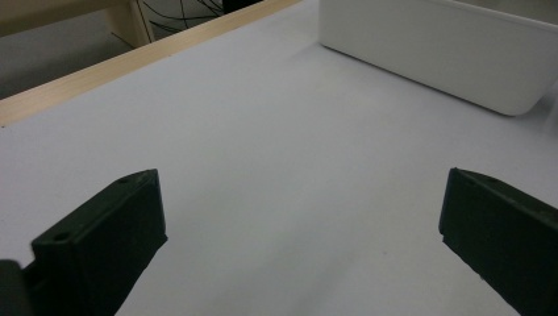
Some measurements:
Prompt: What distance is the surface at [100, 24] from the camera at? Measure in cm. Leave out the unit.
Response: 204.2

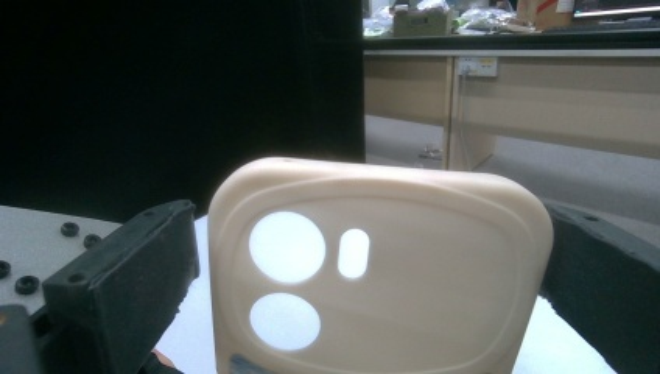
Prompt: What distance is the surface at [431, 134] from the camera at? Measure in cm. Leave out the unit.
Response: 252.6

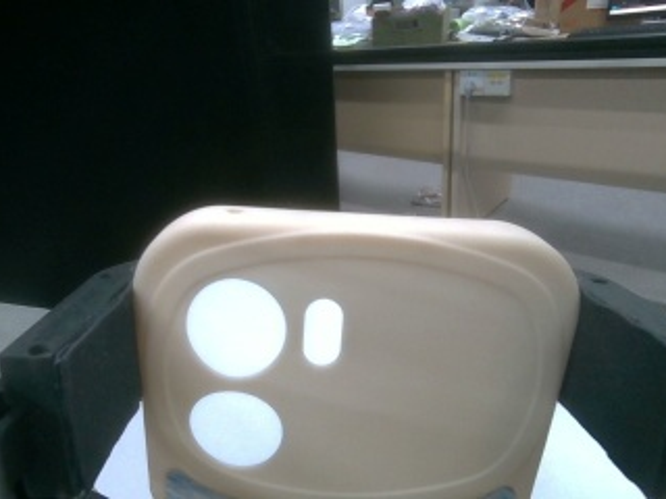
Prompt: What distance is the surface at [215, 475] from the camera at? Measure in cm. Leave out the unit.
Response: 8.9

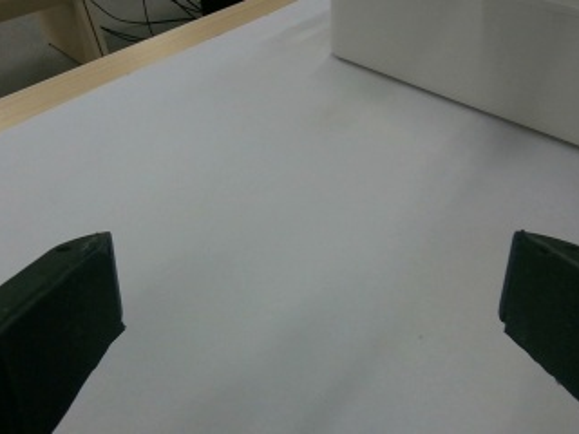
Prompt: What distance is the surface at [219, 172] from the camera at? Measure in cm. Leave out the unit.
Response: 29.8

